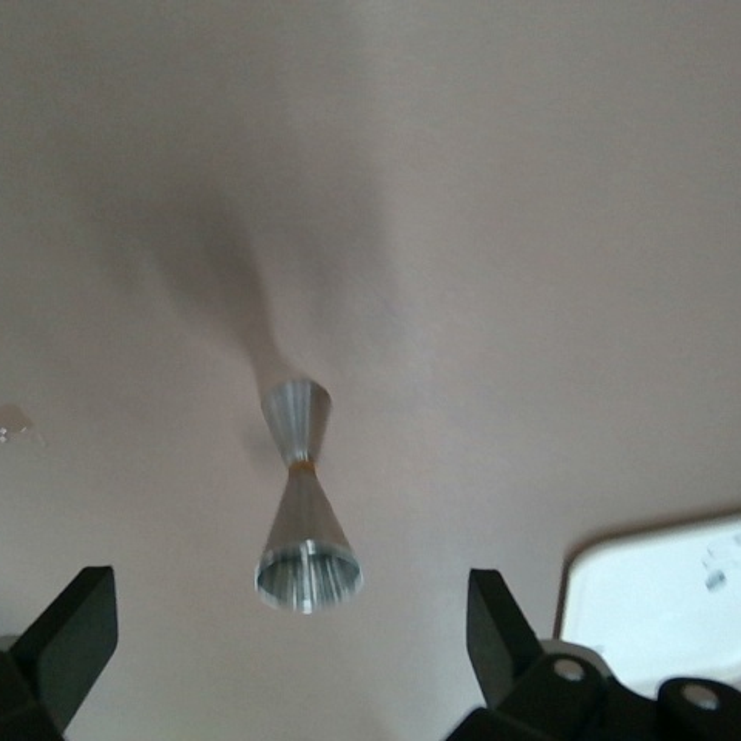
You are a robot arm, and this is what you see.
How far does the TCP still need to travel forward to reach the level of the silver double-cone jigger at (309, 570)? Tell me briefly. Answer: Approx. 9.9 cm.
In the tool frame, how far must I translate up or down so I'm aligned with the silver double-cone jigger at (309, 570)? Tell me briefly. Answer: It's 3.2 cm down in the gripper's frame.
